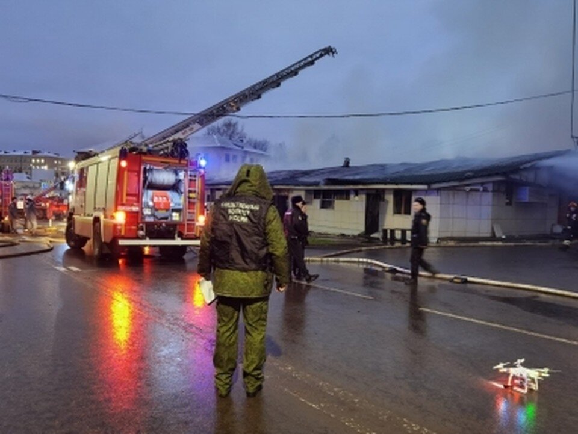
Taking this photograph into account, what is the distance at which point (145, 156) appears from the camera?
13.3 meters

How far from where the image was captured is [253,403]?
409cm

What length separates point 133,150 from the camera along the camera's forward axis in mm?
13211

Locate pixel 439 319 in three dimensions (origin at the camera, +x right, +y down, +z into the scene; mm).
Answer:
(2166, 1485, 7398)

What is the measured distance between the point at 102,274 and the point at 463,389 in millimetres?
8480

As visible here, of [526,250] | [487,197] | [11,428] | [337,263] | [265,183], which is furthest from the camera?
[487,197]

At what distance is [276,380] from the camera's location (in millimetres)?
4629

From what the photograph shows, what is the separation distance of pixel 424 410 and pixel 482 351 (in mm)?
2114

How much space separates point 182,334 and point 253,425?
2.64 meters

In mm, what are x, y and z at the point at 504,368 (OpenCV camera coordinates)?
(2123, 1496, 5059)

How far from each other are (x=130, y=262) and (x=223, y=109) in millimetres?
10476

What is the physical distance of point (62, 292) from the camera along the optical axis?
873 centimetres

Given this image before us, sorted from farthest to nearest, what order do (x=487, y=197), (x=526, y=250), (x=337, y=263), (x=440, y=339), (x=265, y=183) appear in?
(x=487, y=197), (x=526, y=250), (x=337, y=263), (x=440, y=339), (x=265, y=183)

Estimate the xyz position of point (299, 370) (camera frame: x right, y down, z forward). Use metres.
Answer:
(0.10, 1.48, 4.93)

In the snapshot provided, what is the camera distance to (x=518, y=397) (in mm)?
4426

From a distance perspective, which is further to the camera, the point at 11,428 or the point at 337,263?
the point at 337,263

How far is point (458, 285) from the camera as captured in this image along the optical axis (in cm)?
1082

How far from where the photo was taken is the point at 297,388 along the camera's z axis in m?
4.45

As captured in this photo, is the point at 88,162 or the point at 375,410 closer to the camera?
the point at 375,410

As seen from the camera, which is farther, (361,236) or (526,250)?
(361,236)

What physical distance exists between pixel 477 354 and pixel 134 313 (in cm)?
451

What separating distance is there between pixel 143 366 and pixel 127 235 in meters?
8.31

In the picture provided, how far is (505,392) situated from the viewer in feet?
14.9
